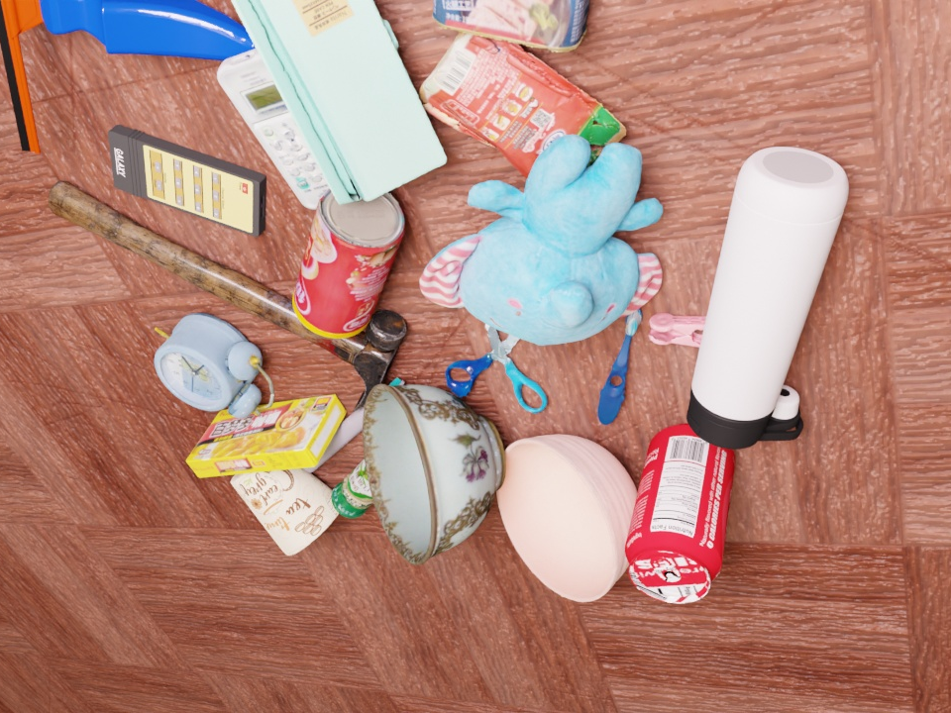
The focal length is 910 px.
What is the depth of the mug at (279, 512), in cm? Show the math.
Opposite edges: (237, 474), (298, 553)
Real size across the view ≈ 10.6 cm
Size in pixels = √((298 - 237)² + (553 - 474)²) = 100 px
Distance = focal length × real size / size in pixels = 910 × 10.6 / 100 = 96.5 cm
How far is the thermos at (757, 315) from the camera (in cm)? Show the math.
Opposite edges: (799, 148), (736, 448)
Real size across the view ≈ 21.7 cm
Size in pixels = √((799 - 736)² + (448 - 148)²) = 307 px
Distance = focal length × real size / size in pixels = 910 × 21.7 / 307 = 64.3 cm
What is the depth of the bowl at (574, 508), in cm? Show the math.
Opposite edges: (568, 434), (569, 599)
Real size across the view ≈ 14.7 cm
Size in pixels = √((569 - 568)² + (599 - 434)²) = 165 px
Distance = focal length × real size / size in pixels = 910 × 14.7 / 165 = 81.1 cm
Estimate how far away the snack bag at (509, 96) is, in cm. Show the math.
Opposite edges: (457, 35), (617, 142)
Real size across the view ≈ 13.1 cm
Size in pixels = √((617 - 457)² + (142 - 35)²) = 192 px
Distance = focal length × real size / size in pixels = 910 × 13.1 / 192 = 62.1 cm
